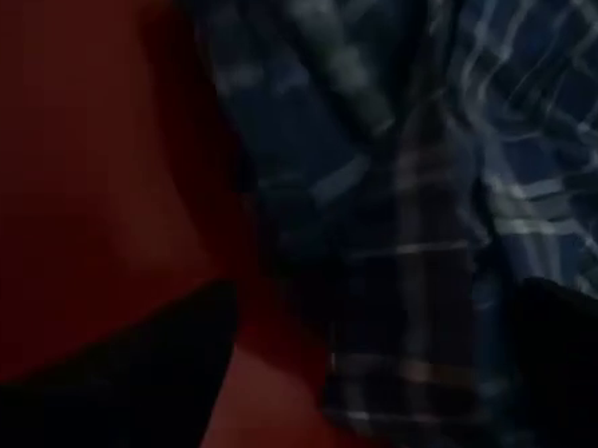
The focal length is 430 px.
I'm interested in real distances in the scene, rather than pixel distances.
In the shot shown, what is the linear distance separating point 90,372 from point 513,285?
0.089 m

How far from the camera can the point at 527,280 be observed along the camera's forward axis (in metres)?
0.098

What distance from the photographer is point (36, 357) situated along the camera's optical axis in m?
0.114

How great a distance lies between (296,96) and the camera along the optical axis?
10.3 centimetres

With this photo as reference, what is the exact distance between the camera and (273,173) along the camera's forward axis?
10.5 cm

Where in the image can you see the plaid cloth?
[478,219]

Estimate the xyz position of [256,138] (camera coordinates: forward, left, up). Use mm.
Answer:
(103, 10, 20)

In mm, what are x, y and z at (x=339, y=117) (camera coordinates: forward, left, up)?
(106, -10, 26)

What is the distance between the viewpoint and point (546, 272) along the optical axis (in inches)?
4.08

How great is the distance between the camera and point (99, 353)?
69 mm

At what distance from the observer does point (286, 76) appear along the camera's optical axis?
0.334ft

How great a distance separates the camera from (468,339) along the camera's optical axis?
9.4 centimetres
